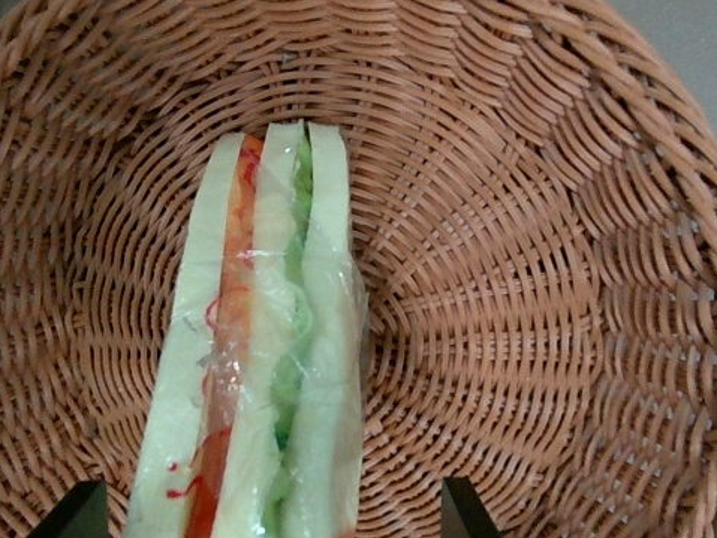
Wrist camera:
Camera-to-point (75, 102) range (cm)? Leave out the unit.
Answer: 20.8
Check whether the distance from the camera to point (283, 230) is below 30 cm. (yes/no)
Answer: yes
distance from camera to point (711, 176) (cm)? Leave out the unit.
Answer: 16.3
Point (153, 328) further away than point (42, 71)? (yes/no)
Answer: yes
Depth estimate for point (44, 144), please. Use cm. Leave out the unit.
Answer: 21.1
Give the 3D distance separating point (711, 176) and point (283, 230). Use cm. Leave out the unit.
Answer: 12.3
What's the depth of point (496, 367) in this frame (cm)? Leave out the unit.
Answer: 22.1
